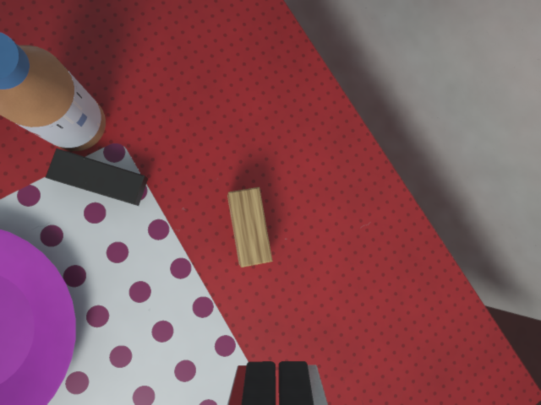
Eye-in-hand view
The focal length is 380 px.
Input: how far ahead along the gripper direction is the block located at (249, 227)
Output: 21 centimetres
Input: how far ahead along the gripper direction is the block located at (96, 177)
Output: 22 centimetres
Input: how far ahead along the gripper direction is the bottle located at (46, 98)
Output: 15 centimetres
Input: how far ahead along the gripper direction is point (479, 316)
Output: 27 centimetres
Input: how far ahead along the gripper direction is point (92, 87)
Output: 26 centimetres
